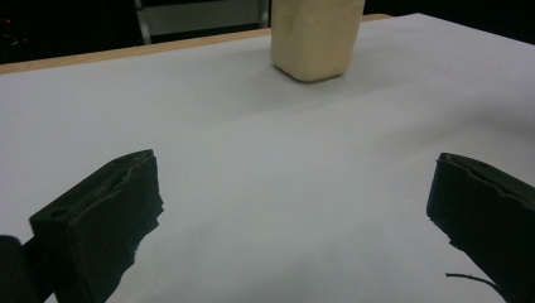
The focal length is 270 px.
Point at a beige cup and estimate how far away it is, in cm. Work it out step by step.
Position in the image: (316, 38)
Edges: (271, 41), (355, 41)
Size in pixels = 355 - 271 = 84 px
Real size ≈ 9.7 cm
Distance = focal length × real size / size in pixels = 270 × 9.7 / 84 = 31.2 cm
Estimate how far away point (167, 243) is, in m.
0.162
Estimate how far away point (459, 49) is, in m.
0.441
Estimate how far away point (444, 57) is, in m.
0.412
